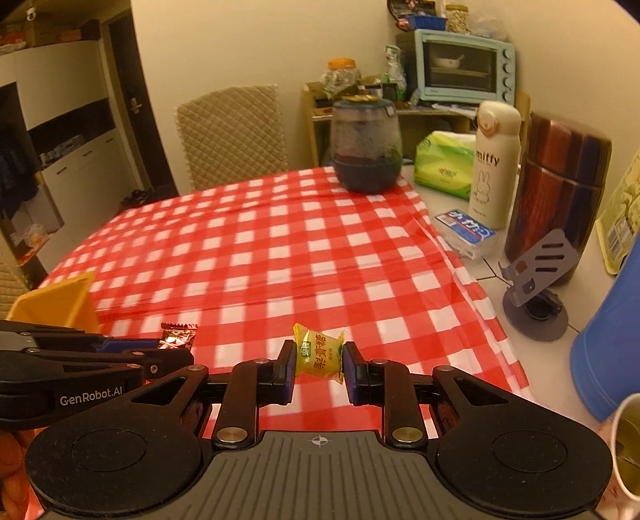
Which is the more faraway one, the spot at pixel [133, 252] or the spot at pixel [316, 288]?

the spot at pixel [133, 252]

Where along the depth axis is the spot at pixel [319, 282], counting from the camera, in centimeters? A rough figure will do. Say it as you would aloud.

thirty-five centimetres

What's the z-distance of the spot at pixel [505, 304] from the camera, in centimeters? A rough figure will do. Say it as you would aloud.

twenty-nine centimetres

Which is the far one, the spot at pixel [203, 392] or the spot at pixel [116, 290]?

the spot at pixel [116, 290]

Depth to the spot at pixel [348, 125], please. (Unit: centimeters) A rough figure will do. Say it as you would aloud.

forty-five centimetres

Report the point-to-point distance between the spot at pixel [133, 252] and the spot at pixel [348, 125]. (Unit: centimeters) A rough figure will do. Say it as you would aloud.

forty-four centimetres

